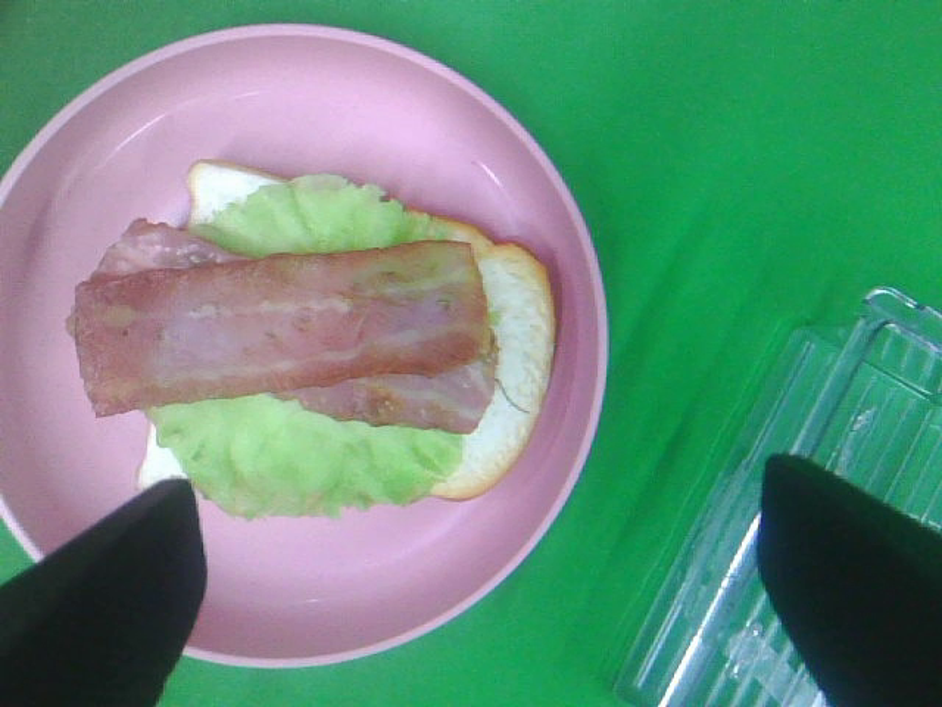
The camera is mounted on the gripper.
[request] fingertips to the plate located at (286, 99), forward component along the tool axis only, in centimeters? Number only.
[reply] 16.0
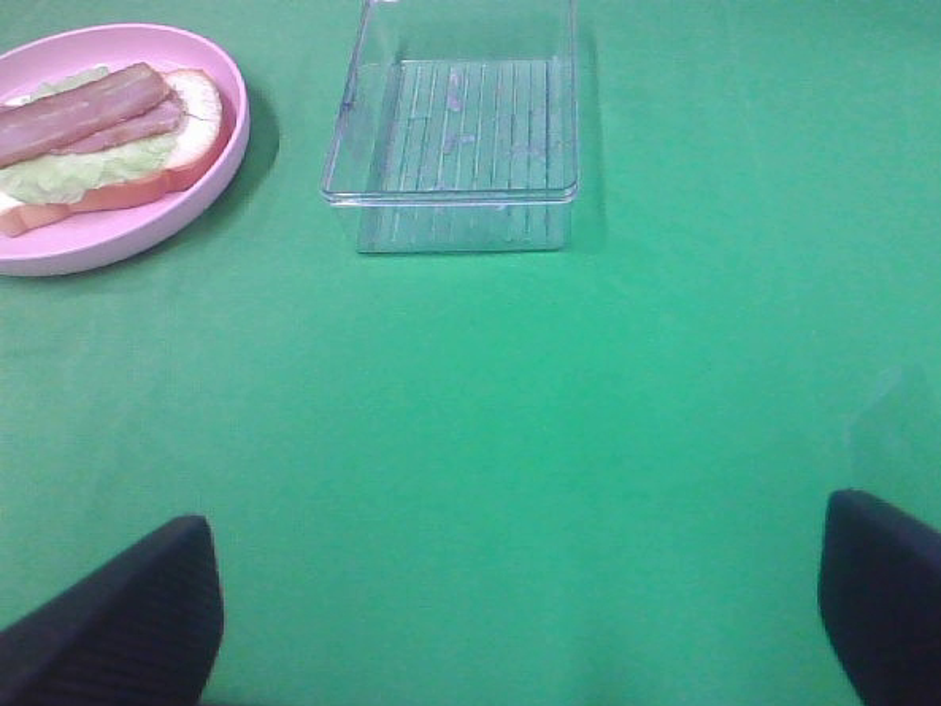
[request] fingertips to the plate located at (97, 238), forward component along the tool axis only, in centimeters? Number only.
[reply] 31.9
